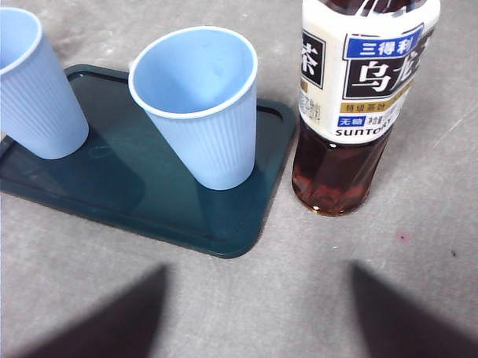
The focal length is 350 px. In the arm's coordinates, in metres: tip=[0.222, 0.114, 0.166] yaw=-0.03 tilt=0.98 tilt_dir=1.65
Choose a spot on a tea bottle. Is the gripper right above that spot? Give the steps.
Tea bottle: at (358, 111)
Where the gripper would land: (289, 350)
Gap right in the picture: about 0.048 m
Gap up in the picture: about 0.092 m
Picture right, in the arm's axes = (cos(yaw), sin(yaw)) = (cos(-0.03), sin(-0.03)) = (1.000, -0.030)
Picture up, in the arm's axes = (-sin(yaw), cos(yaw)) = (0.030, 1.000)
Move = gap right * picture right + gap up * picture up = 0.048 * (1.000, -0.030) + 0.092 * (0.030, 1.000) = (0.051, 0.091) m
New position = tip + move = (0.222, 0.114) + (0.051, 0.091) = (0.273, 0.205) m
Distance to move = sqrt(0.051^2 + 0.091^2) = 0.104 m
Lined up (within 0.02 m)? 0.104 >= 0.02, so no
